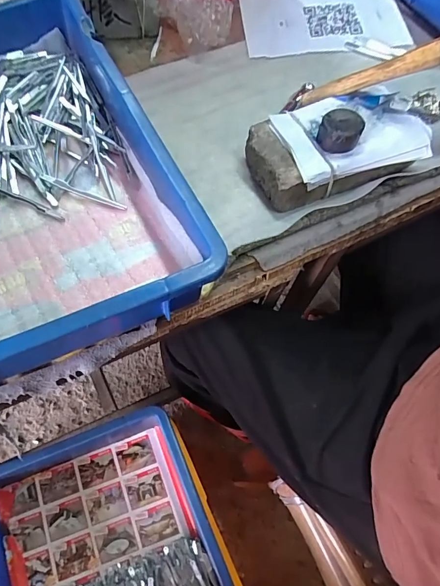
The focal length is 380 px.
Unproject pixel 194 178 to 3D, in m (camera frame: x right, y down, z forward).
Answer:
(-0.033, -0.120, 0.416)

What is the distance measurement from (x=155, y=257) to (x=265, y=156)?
0.146m

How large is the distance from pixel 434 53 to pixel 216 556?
21.87 inches

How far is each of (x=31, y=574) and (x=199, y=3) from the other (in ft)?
2.517

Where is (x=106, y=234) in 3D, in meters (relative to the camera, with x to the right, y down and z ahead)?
(-0.118, -0.057, 0.373)

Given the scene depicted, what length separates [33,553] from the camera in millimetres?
444

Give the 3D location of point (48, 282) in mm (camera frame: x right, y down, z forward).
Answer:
(-166, -8, 340)

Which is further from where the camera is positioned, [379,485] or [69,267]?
[69,267]

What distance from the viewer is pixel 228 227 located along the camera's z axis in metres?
0.392

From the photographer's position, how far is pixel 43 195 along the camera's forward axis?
38.4cm

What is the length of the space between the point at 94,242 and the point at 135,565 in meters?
0.404

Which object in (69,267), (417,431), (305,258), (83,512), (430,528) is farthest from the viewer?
(83,512)

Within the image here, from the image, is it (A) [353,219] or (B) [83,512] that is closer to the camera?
(A) [353,219]

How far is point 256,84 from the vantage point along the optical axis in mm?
499

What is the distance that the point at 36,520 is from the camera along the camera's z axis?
46.4 cm

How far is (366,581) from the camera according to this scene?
36.8 cm

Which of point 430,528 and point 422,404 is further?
point 422,404

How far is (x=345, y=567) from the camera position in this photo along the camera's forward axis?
1.255 feet

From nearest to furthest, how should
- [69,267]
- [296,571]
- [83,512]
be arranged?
1. [69,267]
2. [83,512]
3. [296,571]

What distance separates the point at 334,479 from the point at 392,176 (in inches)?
11.82

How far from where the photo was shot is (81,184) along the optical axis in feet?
1.301

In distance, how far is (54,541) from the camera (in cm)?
45.6

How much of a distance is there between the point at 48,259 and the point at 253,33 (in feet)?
1.321
